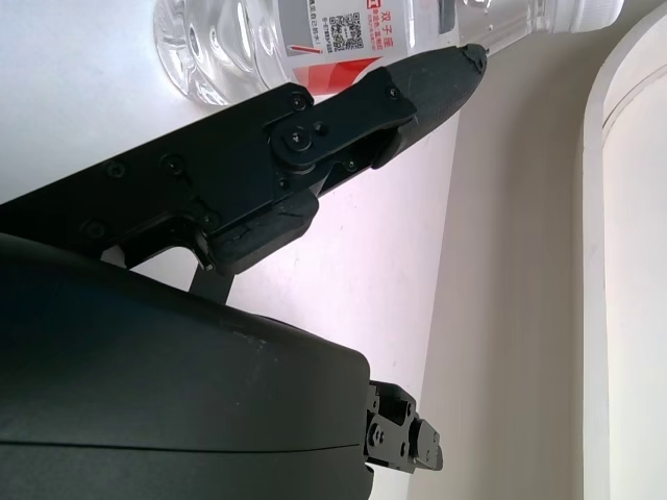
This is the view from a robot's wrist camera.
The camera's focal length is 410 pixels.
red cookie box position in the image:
Not in frame.
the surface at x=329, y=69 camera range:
18 cm.
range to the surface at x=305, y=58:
18 cm.
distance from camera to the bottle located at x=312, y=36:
18 cm.
